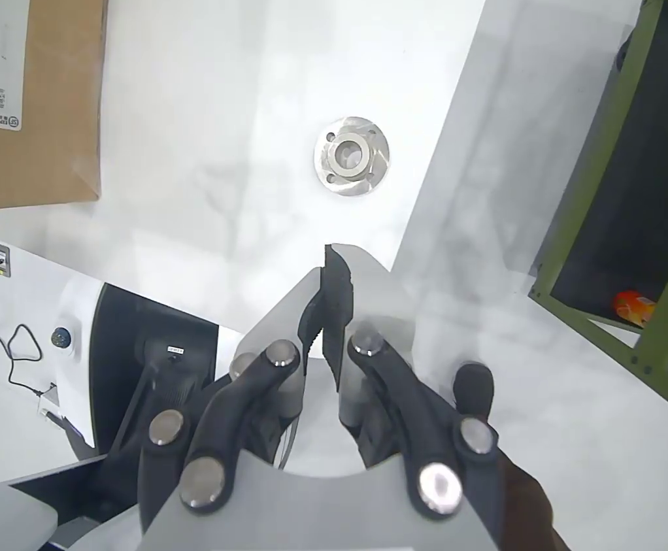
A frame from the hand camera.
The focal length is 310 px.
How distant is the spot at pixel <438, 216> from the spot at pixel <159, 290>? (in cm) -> 71 cm
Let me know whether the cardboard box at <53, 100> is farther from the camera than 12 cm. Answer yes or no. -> Yes
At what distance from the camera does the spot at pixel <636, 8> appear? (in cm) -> 64 cm
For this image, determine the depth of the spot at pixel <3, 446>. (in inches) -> 53 in
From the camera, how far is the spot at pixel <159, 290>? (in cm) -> 30 cm
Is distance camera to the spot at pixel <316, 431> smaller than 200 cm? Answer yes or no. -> Yes
